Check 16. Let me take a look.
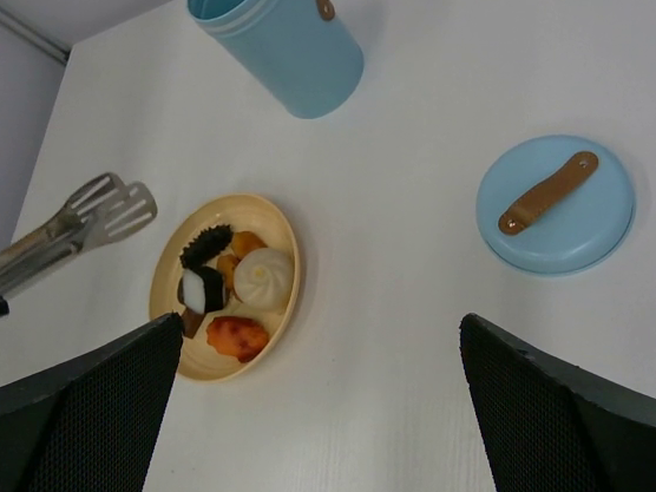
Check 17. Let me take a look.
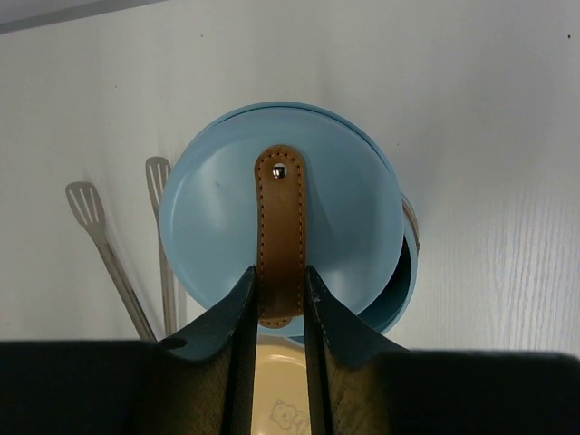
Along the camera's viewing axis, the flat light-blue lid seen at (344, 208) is 14.0cm out.
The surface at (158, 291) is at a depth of 44.8cm.
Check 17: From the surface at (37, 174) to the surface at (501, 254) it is 58.6cm.
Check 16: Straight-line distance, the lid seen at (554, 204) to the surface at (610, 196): 3.8cm.
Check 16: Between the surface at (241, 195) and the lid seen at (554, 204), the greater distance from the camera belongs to the surface at (241, 195).
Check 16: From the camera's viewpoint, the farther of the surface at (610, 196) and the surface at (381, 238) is the surface at (381, 238).
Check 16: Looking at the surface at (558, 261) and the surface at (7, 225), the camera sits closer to the surface at (558, 261).
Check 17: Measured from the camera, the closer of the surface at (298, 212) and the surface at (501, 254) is the surface at (298, 212).
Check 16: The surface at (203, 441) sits 44.9cm from the camera.
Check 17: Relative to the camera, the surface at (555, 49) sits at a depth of 28.4cm.
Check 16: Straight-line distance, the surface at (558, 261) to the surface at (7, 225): 89.8cm.
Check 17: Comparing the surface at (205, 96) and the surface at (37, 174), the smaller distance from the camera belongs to the surface at (205, 96).
